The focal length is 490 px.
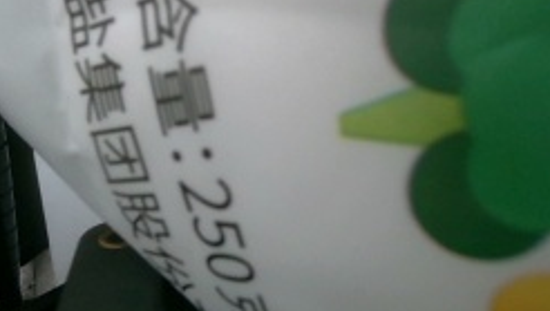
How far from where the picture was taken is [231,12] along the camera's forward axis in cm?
5.2

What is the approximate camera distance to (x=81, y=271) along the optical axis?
83mm

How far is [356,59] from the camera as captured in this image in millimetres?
50

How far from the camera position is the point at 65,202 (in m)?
0.311

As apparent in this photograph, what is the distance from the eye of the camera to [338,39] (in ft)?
0.163

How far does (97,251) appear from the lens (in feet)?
0.290

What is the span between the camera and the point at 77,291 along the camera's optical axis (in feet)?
0.261

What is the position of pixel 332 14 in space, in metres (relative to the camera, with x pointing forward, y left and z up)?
(0.049, -0.006, 0.014)

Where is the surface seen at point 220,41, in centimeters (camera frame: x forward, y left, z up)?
(5.3, 0.6, 1.3)

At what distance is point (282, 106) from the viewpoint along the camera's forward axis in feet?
0.174

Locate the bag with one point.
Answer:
(387,90)
